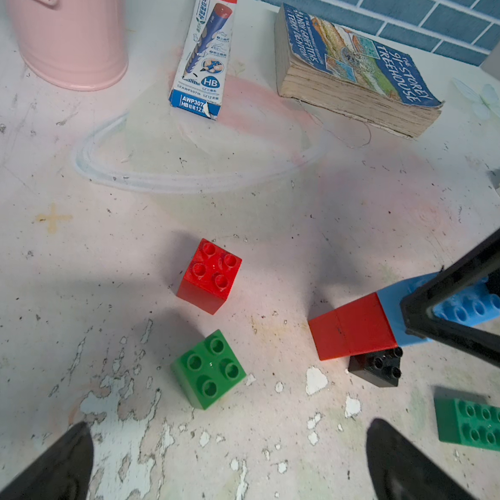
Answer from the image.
Vertical direction of the red square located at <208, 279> from the green square brick located at <208, 370> in the frame: up
Looking at the green square brick located at <208, 370>, you'd find the gripper off to the right in this shot.
Horizontal side of the fingertips where the red square appears: left
